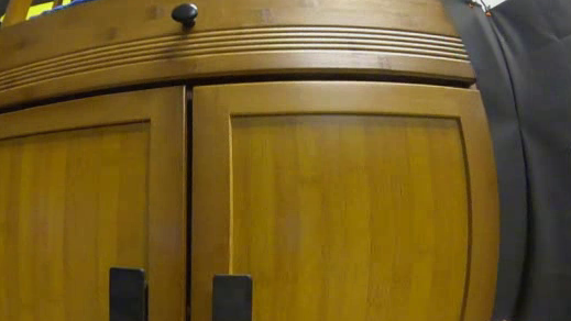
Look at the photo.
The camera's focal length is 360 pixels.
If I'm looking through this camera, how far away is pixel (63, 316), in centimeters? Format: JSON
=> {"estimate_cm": 26}
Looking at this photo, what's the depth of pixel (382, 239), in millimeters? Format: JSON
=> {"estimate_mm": 284}
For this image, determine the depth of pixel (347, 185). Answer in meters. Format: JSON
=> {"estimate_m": 0.29}
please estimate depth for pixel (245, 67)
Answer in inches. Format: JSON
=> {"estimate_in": 13}
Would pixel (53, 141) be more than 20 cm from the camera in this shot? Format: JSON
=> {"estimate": true}
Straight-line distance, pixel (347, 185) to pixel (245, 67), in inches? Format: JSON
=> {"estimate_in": 6}
